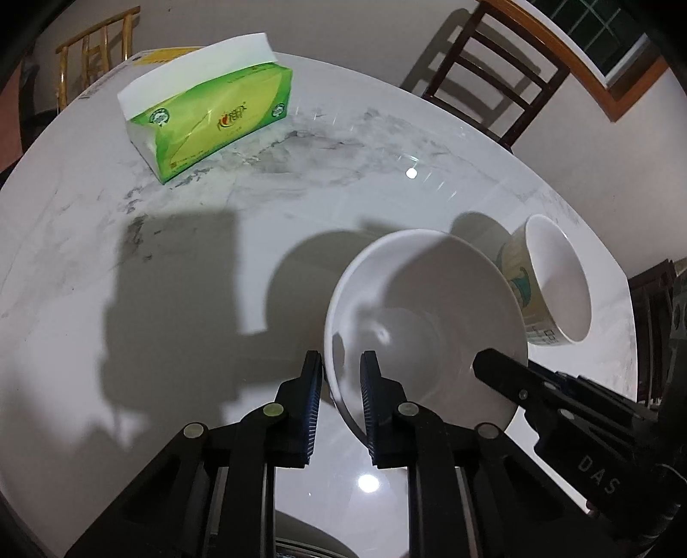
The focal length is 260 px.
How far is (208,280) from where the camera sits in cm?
15.0

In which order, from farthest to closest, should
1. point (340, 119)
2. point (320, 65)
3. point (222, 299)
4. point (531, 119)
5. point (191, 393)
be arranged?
point (531, 119), point (320, 65), point (340, 119), point (222, 299), point (191, 393)

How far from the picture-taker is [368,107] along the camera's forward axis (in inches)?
10.09

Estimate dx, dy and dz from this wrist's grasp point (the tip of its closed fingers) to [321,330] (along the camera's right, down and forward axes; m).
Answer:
(-0.013, -0.011, 0.029)

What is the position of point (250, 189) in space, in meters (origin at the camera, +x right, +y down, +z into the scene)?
(-0.069, -0.077, 0.179)

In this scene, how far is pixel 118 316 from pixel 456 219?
0.928 ft

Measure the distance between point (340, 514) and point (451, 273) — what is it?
165mm

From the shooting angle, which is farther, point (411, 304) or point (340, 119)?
point (340, 119)

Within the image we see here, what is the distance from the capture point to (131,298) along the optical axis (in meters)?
0.131

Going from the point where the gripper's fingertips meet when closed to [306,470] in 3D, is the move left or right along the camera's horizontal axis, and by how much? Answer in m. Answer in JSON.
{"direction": "left", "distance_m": 0.021}

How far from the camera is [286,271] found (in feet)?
0.544

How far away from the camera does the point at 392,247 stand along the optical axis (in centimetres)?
12.6

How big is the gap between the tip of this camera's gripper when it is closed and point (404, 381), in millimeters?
50

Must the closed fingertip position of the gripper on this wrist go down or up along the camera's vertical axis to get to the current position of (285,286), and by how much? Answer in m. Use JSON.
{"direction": "up", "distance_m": 0.038}

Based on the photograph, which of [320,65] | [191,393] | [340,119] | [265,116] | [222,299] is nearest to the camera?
[191,393]

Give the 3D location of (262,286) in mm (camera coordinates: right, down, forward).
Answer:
(-49, -4, 159)

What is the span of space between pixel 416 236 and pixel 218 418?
14.6 centimetres

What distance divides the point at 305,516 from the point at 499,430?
13.0cm

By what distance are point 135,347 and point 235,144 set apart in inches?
7.04

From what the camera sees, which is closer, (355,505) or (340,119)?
(355,505)

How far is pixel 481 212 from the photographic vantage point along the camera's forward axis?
0.795 ft

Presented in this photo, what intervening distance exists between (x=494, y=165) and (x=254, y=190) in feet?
1.035

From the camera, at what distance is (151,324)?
0.131 metres

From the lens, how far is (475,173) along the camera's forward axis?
0.267 m

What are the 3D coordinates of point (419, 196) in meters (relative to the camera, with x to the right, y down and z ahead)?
(0.069, -0.086, 0.221)

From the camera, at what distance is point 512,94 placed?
0.511 meters

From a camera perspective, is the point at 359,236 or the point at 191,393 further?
the point at 359,236
